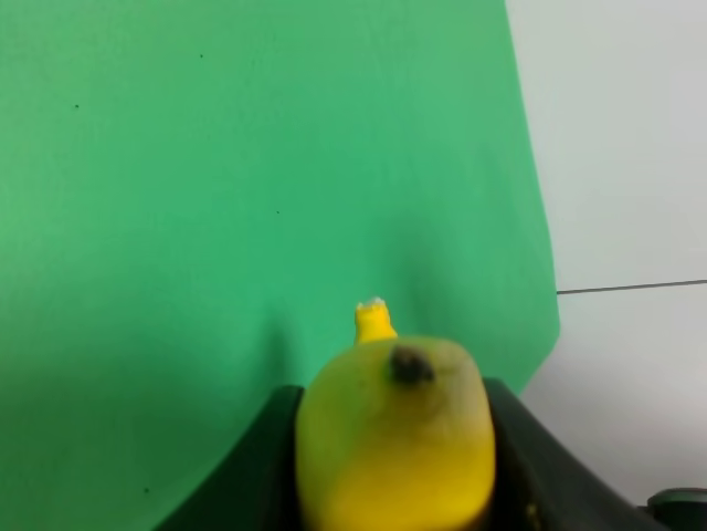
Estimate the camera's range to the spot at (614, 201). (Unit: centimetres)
It's about 50.8 centimetres away.

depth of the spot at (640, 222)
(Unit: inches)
20.0 inches, roughly.

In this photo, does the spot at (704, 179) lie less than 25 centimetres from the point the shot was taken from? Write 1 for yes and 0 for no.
0

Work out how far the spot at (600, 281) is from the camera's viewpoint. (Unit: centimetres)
53.0 centimetres, roughly.

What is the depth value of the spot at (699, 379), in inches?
The spot at (699, 379) sits about 20.8 inches away.

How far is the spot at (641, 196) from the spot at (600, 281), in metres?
I get 0.072 metres.

